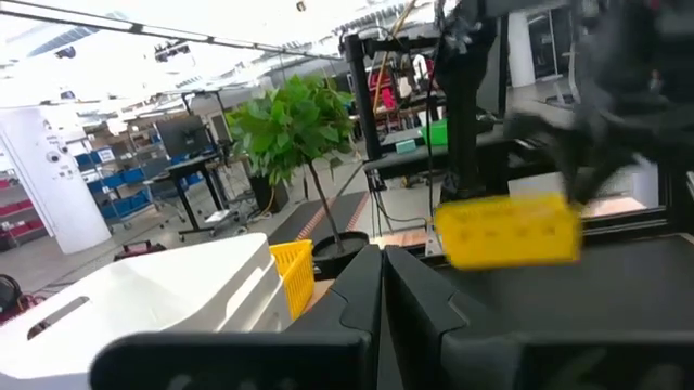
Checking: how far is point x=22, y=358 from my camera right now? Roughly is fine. From the lens, point x=22, y=358 is about 26 cm away.
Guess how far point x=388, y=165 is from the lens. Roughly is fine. Point x=388, y=165 appears at a camera distance of 110 cm.
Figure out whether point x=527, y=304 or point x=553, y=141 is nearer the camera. In the depth comparison of point x=553, y=141 and point x=527, y=304, the closer one is point x=553, y=141.
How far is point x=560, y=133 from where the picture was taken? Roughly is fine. From the lens, point x=560, y=133 is about 35 cm away.
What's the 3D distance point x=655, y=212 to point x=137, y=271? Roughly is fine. Straight-line distance, point x=655, y=212 to point x=137, y=271: 78 cm.
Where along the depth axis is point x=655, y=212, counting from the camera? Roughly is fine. Along the camera's viewing axis, point x=655, y=212 is 59 cm out.
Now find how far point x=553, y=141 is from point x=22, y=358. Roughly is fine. distance from point x=22, y=358 to point x=553, y=141 is roughly 50 cm
